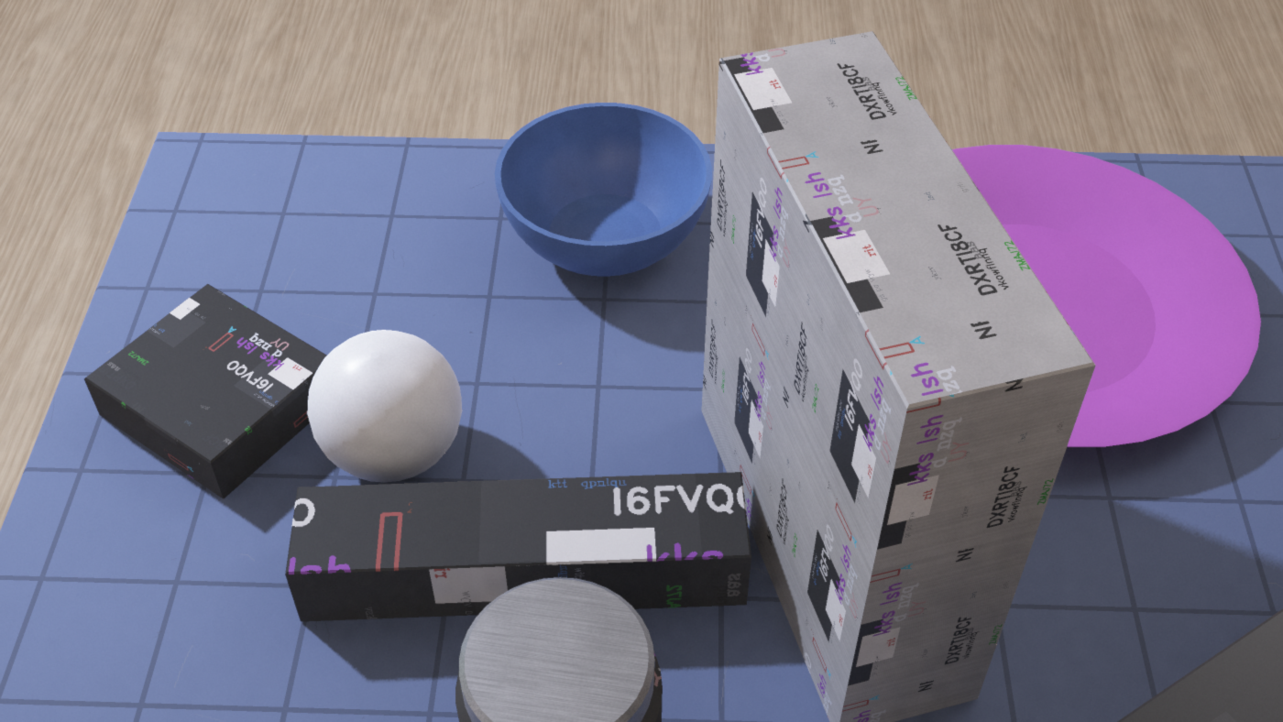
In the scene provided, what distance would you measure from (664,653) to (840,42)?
0.252 meters

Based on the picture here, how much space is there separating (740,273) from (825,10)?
5.926ft

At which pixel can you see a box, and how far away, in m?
(877, 376), 0.436 m

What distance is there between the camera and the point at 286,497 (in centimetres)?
64.5

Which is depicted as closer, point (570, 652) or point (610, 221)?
point (570, 652)

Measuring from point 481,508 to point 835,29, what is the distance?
177.9 cm

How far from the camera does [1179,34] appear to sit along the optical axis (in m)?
2.234

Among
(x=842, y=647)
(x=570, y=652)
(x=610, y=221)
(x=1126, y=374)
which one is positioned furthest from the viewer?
(x=610, y=221)

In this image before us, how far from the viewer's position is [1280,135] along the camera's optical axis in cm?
207.3

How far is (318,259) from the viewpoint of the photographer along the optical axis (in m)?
0.746

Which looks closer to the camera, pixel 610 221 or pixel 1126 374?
pixel 1126 374

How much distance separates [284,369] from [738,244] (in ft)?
0.754

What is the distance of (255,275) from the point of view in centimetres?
73.8

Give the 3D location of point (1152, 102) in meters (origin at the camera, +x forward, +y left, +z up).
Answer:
(2.123, -0.747, 0.379)

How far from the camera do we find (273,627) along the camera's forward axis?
60.1 centimetres

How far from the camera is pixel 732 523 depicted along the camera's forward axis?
59.1cm

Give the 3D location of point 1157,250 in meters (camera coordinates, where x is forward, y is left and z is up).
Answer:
(0.737, -0.262, 0.056)

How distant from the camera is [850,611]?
0.513 meters
